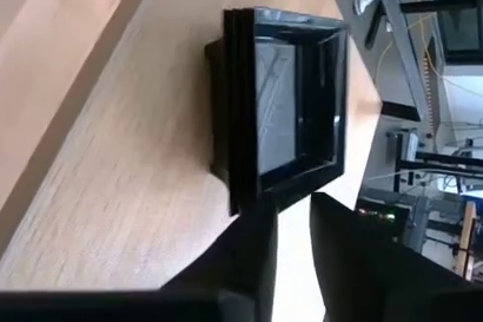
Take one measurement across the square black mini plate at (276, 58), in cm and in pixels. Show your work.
True size ≈ 6.2 cm
Edges: (274, 10), (286, 206)
Apparent size = √((286 - 274)² + (206 - 10)²) = 196 px
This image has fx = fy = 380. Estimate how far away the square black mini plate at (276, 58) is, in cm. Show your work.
Depth = focal length × true size / apparent size = 380 × 6.2 / 196 = 12.0 cm
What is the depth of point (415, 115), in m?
0.262
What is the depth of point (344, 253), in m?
0.074
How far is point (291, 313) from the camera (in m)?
0.189
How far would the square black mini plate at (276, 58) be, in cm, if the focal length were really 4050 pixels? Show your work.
Depth = focal length × true size / apparent size = 4050 × 6.2 / 196 = 128.1 cm
